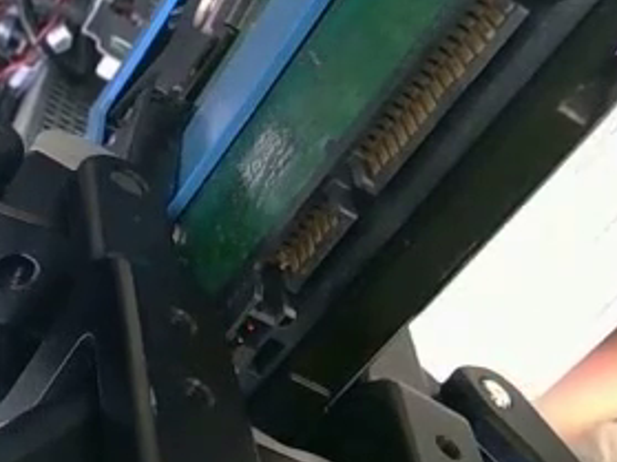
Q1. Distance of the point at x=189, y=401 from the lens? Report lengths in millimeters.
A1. Roughly 81 mm from the viewpoint.

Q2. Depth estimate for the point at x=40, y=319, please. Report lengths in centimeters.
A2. Approximately 10.9 cm.

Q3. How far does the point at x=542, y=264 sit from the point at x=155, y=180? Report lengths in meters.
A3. It comes to 0.406 m.

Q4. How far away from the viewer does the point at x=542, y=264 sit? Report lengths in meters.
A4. It's 0.504 m away.

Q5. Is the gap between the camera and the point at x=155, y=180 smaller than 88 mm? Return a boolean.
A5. false

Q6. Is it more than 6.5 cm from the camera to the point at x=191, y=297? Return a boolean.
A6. true

